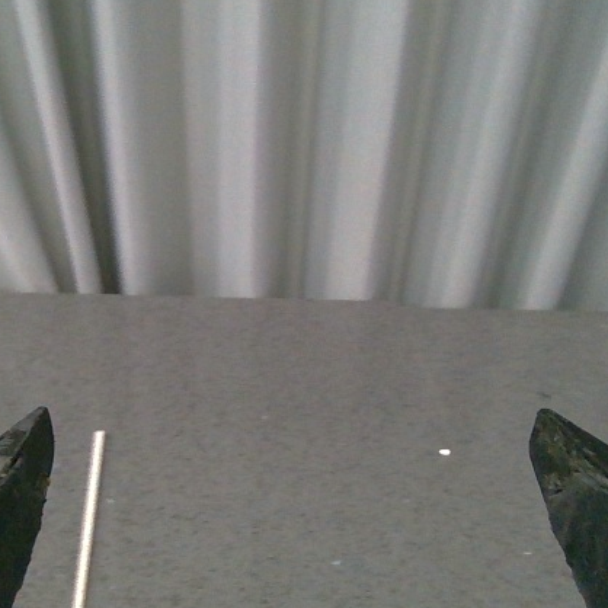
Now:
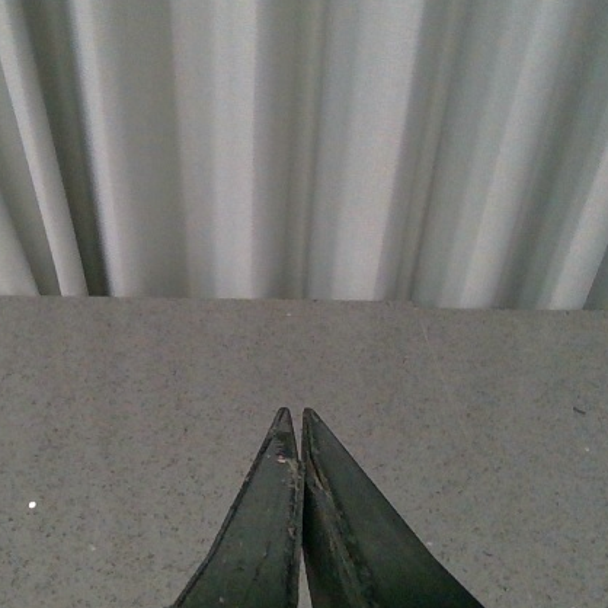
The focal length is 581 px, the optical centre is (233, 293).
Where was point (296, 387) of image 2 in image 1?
[291, 373]
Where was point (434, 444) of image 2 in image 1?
[413, 420]
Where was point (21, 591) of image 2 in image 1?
[48, 534]
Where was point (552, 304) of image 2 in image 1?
[527, 305]
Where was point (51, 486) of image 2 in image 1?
[73, 451]
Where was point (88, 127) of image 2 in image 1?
[107, 139]
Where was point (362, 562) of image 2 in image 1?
on the gripper
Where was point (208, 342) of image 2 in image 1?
[212, 334]
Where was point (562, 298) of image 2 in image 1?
[537, 300]
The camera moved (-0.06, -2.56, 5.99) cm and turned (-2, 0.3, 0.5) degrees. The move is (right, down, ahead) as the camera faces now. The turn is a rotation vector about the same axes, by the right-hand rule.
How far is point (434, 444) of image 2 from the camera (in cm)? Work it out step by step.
Match in image 1: (413, 420)
Lens distortion: small
Without the rotation = (413, 420) rotated by (2, -0.3, -0.5) degrees = (409, 397)
Disparity in y = 397 - 444 = -47 px
Pixels from centre = 397 - 293 = 104 px
Depth = (focal length * move down - pixels from centre * move ahead) / disparity = (581 * (-2.56) - 104 * 5.99) / (-47) = (-1487.36 - 622.96) / (-47) = -2110.32 / (-47) = 44.9 cm
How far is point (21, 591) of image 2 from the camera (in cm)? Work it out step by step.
Match in image 1: (48, 534)
Lens distortion: small
Without the rotation = (48, 534) rotated by (2, -0.3, -0.5) degrees = (49, 513)
Disparity in y = 513 - 591 = -78 px
Pixels from centre = 513 - 293 = 220 px
Depth = (focal length * move down - pixels from centre * move ahead) / disparity = (581 * (-2.56) - 220 * 5.99) / (-78) = (-1487.36 - 1317.8) / (-78) = -2805.16 / (-78) = 36.0 cm
